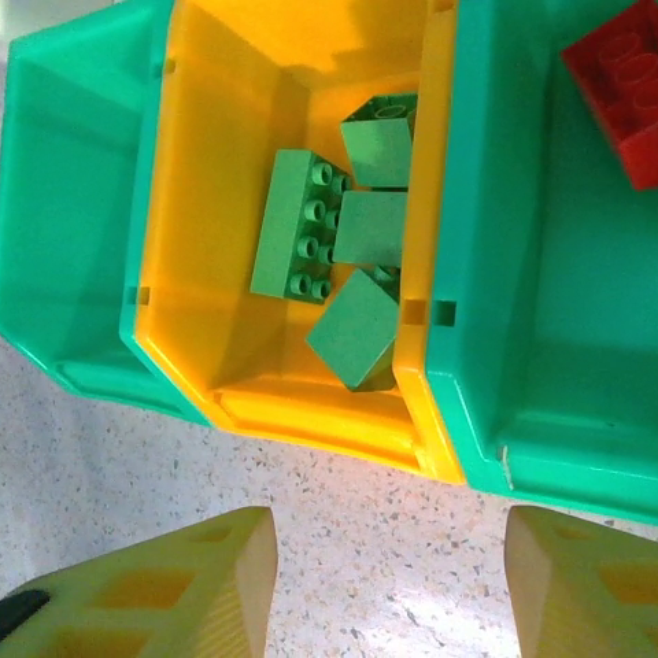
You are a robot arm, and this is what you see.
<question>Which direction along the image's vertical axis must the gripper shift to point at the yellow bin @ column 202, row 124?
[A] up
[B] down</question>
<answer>A</answer>
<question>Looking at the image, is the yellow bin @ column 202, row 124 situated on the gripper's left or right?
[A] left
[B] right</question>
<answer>A</answer>
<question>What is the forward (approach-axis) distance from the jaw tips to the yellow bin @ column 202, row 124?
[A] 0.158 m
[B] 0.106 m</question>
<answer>A</answer>
